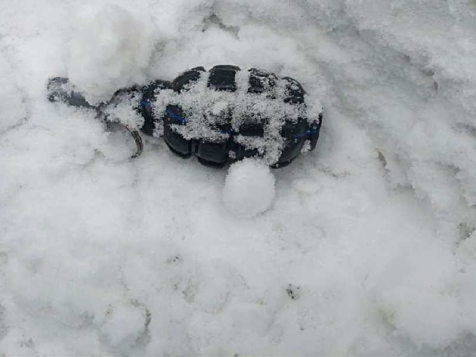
To grasp the snowball at pixel (106, 48), what opening width is needed? Roughly is fine.

approx. 4 cm

